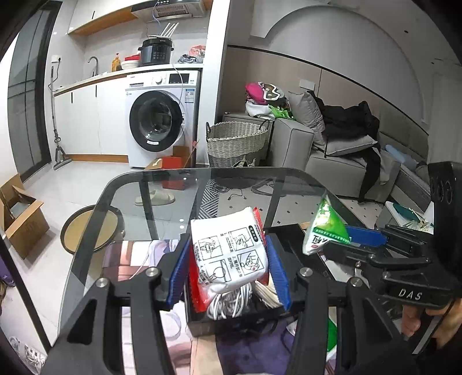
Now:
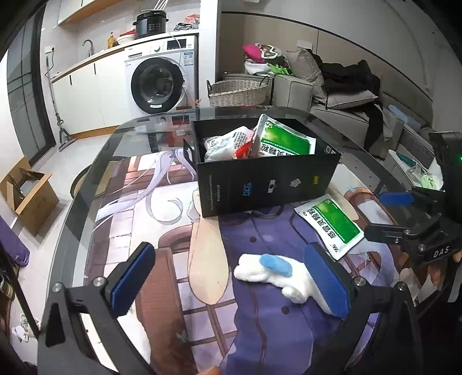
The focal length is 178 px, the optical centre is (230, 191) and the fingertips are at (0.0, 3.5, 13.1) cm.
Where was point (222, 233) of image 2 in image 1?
[218, 352]
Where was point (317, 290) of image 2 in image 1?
out of view
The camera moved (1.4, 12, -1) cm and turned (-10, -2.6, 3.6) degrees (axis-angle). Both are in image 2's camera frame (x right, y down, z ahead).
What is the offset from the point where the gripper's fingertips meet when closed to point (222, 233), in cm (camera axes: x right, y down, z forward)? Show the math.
In image 1: (218, 352)
Lens distortion: too large to triangulate
Estimated depth ≈ 18.8 cm
Right of the camera = (x - centre x) × depth / focal length = (222 - 230) × 18.8 / 178 = -0.8 cm
Down from the camera = (y - centre y) × depth / focal length = (233 - 191) × 18.8 / 178 = 4.4 cm
From the fingertips = (right, down, depth) - fingertips = (-0.8, 4.4, 18.8) - (0.0, 3.5, 13.1) = (-0.8, 0.9, 5.7) cm
Between the fingers? no
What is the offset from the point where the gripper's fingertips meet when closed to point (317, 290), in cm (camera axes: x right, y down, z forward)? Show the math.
In image 1: out of view, so can't triangulate
Estimated depth ≈ 12.0 cm
Right of the camera ≈ 7.4 cm
Down from the camera ≈ 8.3 cm
From the fingertips = (right, down, depth) - fingertips = (7.4, 8.3, 12.0) - (0.0, 3.5, 13.1) = (7.4, 4.8, -1.1) cm
Between the fingers? no
